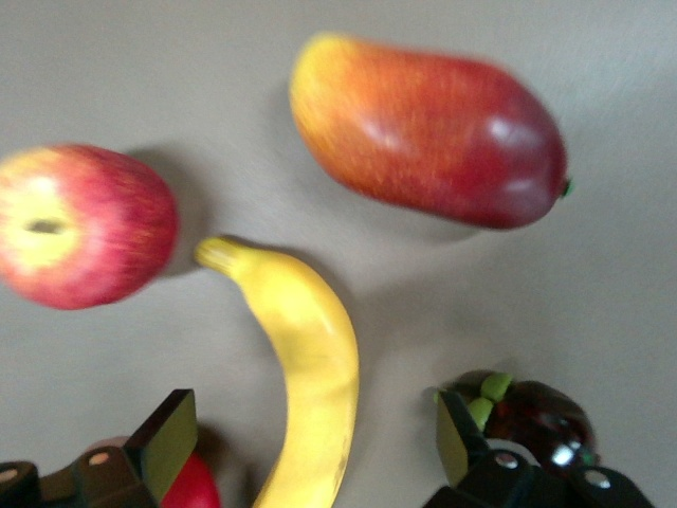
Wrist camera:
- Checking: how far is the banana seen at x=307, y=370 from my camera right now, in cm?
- The camera is 18.9 centimeters from the banana seen at x=307, y=370.
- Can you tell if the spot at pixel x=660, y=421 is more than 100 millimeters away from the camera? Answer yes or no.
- Yes.
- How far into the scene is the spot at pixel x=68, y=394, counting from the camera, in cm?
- Its depth is about 23.7 centimeters.
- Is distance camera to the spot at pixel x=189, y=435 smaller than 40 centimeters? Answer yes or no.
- Yes.
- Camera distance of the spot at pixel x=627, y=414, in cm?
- About 22.0 centimeters.
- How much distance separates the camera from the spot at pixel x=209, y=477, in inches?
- Maybe 8.5 inches.
